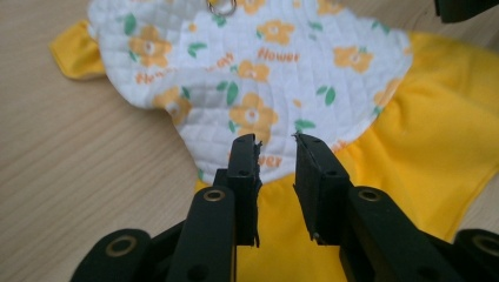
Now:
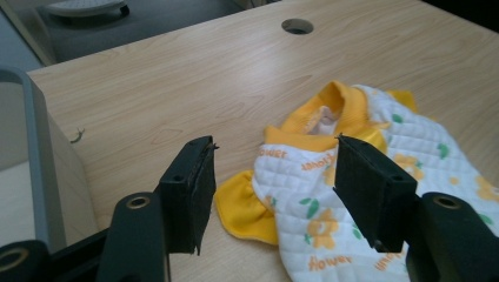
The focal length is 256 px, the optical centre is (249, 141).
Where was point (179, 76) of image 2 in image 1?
out of view
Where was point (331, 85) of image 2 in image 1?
out of view
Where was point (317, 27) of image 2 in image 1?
out of view
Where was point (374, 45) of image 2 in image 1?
out of view
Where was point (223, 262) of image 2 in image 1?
[63, 102]
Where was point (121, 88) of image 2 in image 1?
out of view
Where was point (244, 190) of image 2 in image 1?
[80, 38]
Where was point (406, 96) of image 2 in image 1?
out of view
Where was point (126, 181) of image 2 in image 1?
out of view
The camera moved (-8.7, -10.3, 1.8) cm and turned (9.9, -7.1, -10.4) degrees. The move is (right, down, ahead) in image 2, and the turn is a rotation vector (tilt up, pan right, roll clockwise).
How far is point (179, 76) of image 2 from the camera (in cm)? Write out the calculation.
In image 1: out of view, so can't triangulate
Depth ≈ 31.0 cm
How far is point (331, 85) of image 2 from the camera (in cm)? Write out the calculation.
In image 1: out of view, so can't triangulate
Depth ≈ 24.7 cm
